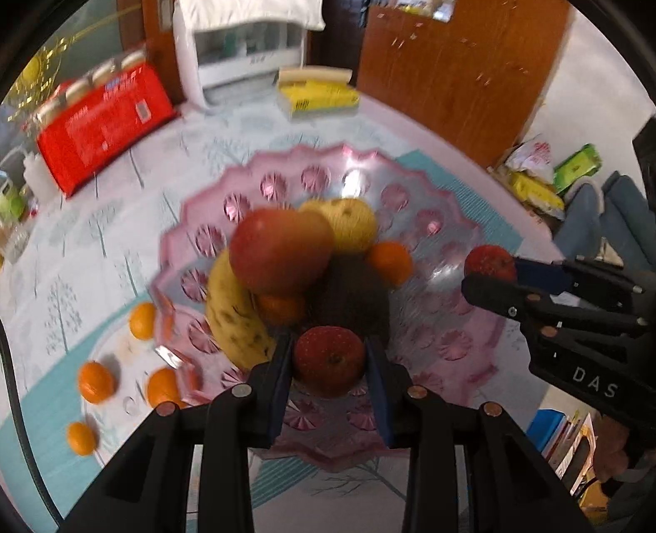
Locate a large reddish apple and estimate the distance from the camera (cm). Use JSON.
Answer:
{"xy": [281, 251], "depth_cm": 14.4}

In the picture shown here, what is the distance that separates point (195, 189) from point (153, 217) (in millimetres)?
68

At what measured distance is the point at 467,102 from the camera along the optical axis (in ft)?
4.024

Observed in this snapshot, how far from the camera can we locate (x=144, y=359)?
0.180 metres

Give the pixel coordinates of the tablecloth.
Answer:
[98, 247]

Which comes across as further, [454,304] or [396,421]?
[454,304]

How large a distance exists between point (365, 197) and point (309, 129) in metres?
0.221

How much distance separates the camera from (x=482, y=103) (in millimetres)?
1150

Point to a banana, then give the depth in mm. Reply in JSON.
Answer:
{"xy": [233, 317], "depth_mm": 153}

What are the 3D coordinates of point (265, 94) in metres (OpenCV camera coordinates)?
(-0.135, -0.382, 0.461)

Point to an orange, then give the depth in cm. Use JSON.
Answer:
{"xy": [390, 257], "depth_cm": 20.4}

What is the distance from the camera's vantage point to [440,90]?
133.2 centimetres

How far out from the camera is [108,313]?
196 millimetres

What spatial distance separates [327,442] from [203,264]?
15.9cm

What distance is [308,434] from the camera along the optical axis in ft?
0.398

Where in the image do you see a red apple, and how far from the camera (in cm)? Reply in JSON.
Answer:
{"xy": [329, 360], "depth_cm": 9.9}

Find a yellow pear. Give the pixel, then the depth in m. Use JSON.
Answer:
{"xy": [352, 224], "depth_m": 0.189}

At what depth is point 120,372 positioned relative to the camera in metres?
0.168

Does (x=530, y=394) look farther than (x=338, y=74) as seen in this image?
No

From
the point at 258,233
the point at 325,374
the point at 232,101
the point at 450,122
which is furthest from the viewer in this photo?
the point at 450,122

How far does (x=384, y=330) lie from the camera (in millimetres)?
176

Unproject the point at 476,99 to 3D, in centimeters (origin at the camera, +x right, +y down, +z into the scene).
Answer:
(93.9, -107.6, 116.6)

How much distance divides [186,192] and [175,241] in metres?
0.159
